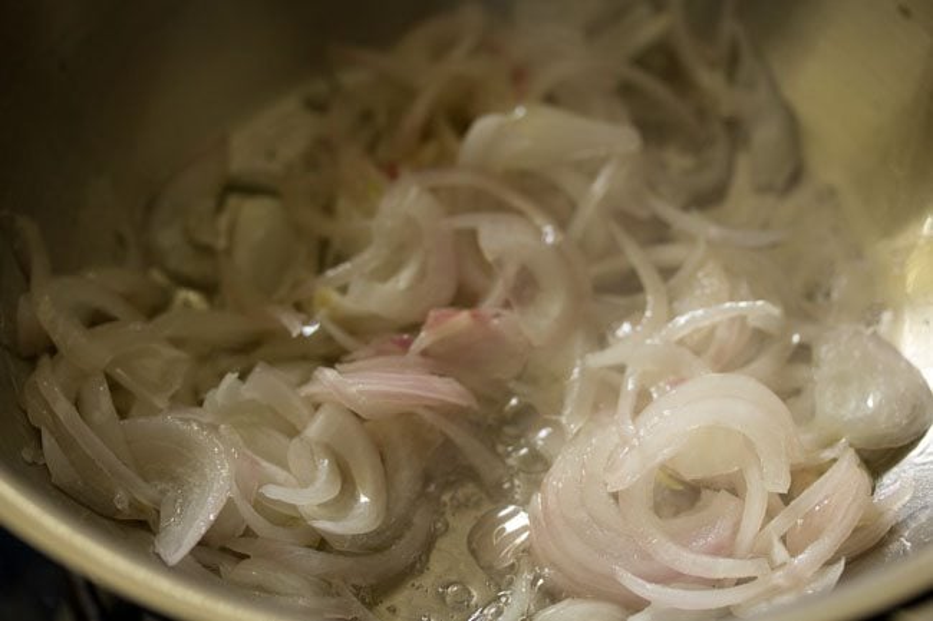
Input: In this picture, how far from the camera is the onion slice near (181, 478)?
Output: 0.417 m
